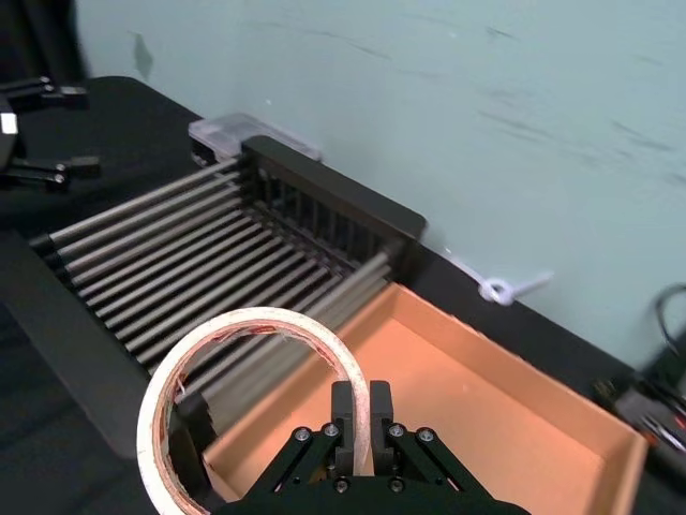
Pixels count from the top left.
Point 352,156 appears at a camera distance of forty-eight centimetres.
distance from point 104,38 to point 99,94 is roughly eighteen centimetres
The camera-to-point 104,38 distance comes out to eighty-one centimetres.
